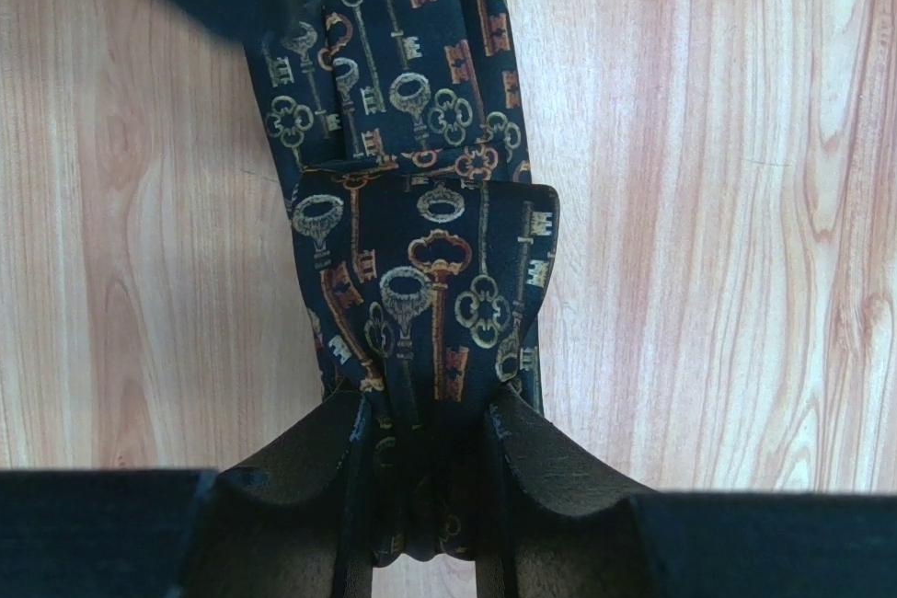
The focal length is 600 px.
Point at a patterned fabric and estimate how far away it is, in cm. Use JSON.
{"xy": [389, 97], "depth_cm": 14.4}
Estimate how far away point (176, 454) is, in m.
0.165
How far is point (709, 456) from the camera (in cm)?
17.1
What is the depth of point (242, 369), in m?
0.163
